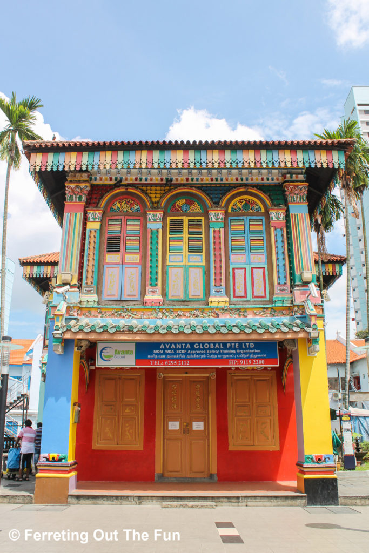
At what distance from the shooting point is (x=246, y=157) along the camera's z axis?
381 inches

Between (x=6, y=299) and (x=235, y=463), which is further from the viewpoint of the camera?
(x=6, y=299)

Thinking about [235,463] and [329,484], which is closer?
[329,484]

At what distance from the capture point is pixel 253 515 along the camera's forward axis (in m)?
7.46

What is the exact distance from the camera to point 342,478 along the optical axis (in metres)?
10.9

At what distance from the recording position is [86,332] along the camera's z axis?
8570mm

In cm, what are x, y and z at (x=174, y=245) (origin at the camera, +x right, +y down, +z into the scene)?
(-25, -75, 1011)

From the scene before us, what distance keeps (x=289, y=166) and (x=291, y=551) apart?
7.48 metres

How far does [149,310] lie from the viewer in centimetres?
947

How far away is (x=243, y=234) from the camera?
10.1 metres

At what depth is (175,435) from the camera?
33.9 ft

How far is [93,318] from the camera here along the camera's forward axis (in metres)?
9.23

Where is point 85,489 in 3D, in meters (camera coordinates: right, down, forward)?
(-2.08, 4.47, 8.81)

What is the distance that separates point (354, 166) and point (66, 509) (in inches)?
603

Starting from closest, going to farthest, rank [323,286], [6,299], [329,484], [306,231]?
[329,484], [306,231], [323,286], [6,299]

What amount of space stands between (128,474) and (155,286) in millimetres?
4509

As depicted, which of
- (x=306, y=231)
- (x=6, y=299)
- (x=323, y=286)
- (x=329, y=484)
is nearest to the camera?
(x=329, y=484)

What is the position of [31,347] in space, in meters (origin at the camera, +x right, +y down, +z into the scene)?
(-11.39, 5.29, 31.23)

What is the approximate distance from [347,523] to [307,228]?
5.93 metres

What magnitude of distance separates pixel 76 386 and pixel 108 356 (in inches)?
35.2

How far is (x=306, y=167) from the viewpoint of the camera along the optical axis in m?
9.71

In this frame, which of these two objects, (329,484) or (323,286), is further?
(323,286)

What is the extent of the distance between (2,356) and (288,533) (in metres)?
5.97
